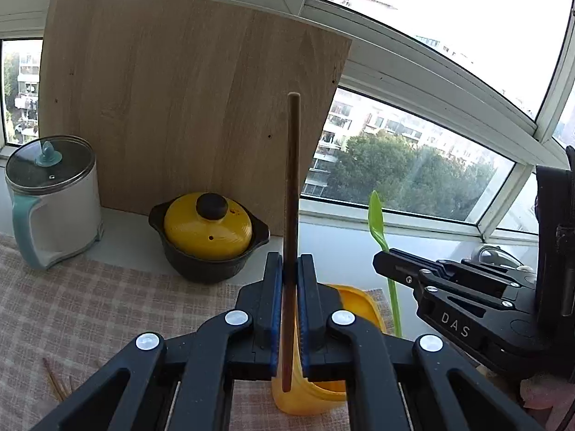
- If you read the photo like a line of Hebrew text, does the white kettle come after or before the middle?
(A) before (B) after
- (B) after
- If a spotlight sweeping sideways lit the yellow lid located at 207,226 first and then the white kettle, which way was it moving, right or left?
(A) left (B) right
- (A) left
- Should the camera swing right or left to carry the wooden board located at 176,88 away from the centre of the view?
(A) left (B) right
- (B) right
